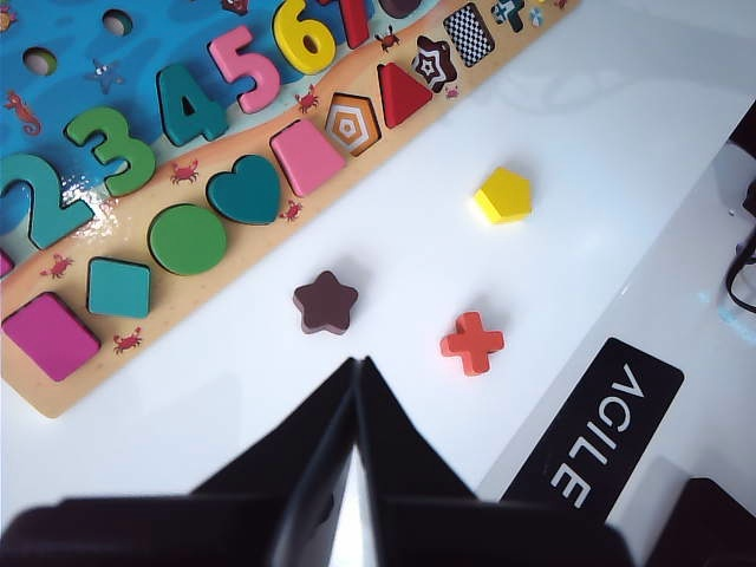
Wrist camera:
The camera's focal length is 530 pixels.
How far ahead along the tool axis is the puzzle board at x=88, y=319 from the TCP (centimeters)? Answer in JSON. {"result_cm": 8.8}
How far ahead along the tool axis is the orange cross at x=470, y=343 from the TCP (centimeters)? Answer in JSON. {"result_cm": 13.4}
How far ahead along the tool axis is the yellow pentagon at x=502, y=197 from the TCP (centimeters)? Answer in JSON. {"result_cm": 20.7}
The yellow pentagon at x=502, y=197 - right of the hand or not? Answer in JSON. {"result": true}
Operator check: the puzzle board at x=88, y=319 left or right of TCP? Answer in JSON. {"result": "left"}
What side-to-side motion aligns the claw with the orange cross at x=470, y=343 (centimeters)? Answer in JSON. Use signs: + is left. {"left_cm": -4.6}
